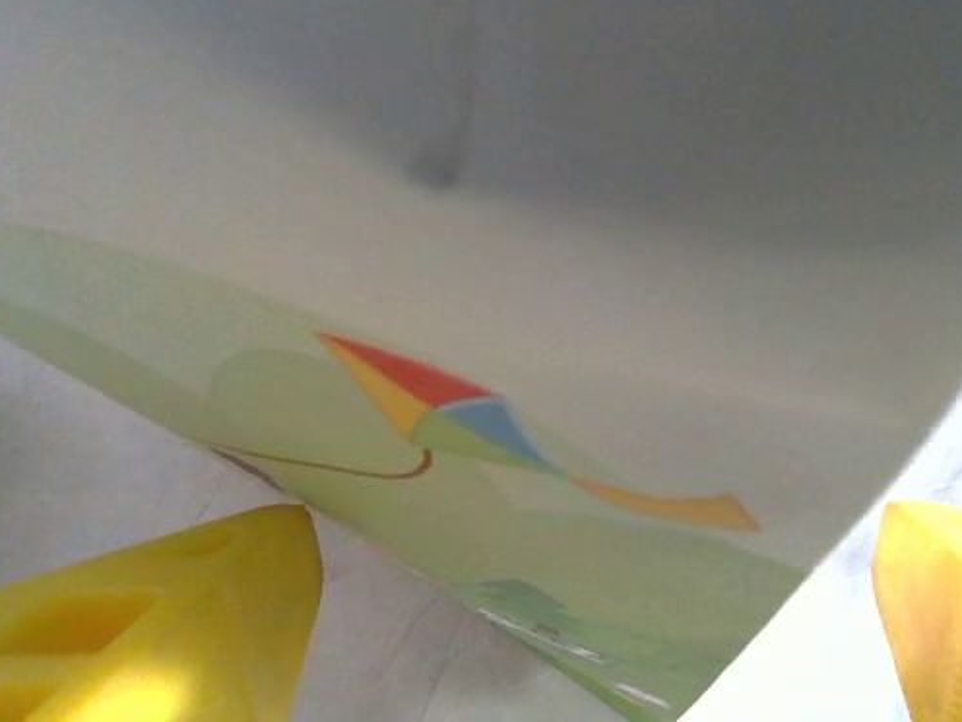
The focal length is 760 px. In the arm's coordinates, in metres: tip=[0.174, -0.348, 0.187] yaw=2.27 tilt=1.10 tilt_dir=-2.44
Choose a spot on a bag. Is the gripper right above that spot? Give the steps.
Bag: at (617, 82)
Spot straight below the gripper: (596, 708)
Offset right in the image ≈ 0.001 m
Offset up in the image ≈ -0.003 m
Image right, in the arm's axes = (cos(yaw), sin(yaw)) = (cos(2.27), sin(2.27)) = (-0.644, 0.765)
Image up, in the arm's axes = (-sin(yaw), cos(yaw)) = (-0.765, -0.644)
Move = offset right × image right + offset up × image up = 0.001 × (-0.644, 0.765) + (-0.003) × (-0.765, -0.644) = (0.002, 0.003) m
Goal = tip + move = (0.174, -0.348) + (0.002, 0.003) = (0.176, -0.345) m
Length of the move = √(0.002² + 0.003²) = 0.004 m
Lined up (within 0.02 m)? 0.004 < 0.02, so yes
